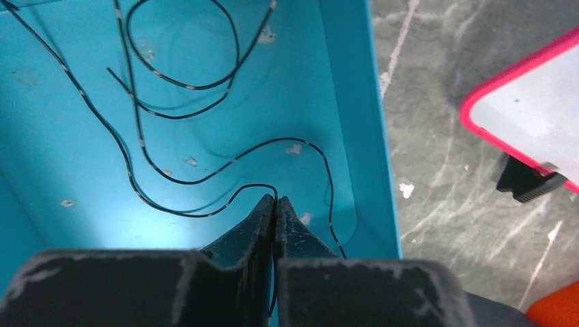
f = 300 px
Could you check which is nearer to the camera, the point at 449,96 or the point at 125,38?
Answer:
The point at 125,38 is nearer.
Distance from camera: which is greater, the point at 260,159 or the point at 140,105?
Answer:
the point at 260,159
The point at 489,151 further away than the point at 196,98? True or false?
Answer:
True.
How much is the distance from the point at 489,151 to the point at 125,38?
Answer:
I'd say 256 mm.
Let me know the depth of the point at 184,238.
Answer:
182 mm, roughly.
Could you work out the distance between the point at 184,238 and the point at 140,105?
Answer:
Somewhere around 83 mm.
